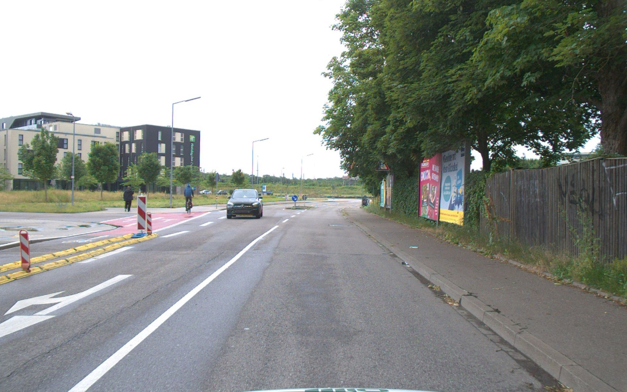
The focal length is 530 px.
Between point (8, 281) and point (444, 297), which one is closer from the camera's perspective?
point (444, 297)

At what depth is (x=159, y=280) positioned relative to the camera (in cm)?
882

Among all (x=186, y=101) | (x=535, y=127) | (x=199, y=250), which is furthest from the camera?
(x=186, y=101)

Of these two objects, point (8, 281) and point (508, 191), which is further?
point (508, 191)

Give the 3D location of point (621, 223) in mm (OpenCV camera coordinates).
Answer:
(4872, 479, 8483)

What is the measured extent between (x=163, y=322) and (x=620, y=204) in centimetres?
721

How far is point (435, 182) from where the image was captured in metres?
21.5

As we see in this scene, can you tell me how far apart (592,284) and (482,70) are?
4.24 metres

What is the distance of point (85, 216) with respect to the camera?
29.9 m

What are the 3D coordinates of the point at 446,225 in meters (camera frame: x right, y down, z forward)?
(4.45, 1.08, 18.32)

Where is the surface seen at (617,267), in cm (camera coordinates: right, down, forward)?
(433, 103, 764)

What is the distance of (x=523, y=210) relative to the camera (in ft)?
40.9

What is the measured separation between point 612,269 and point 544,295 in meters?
1.12

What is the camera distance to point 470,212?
16310 mm

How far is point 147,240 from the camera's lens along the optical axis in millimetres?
15577

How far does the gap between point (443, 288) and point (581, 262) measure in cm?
223

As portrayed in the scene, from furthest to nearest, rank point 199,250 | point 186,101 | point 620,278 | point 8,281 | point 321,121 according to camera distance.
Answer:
point 186,101, point 321,121, point 199,250, point 8,281, point 620,278

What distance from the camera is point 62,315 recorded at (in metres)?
6.46

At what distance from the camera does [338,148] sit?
102 ft

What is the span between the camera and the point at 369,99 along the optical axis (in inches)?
800

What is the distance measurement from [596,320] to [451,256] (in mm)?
5842

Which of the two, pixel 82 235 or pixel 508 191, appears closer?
pixel 508 191

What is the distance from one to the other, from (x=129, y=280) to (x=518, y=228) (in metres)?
8.93
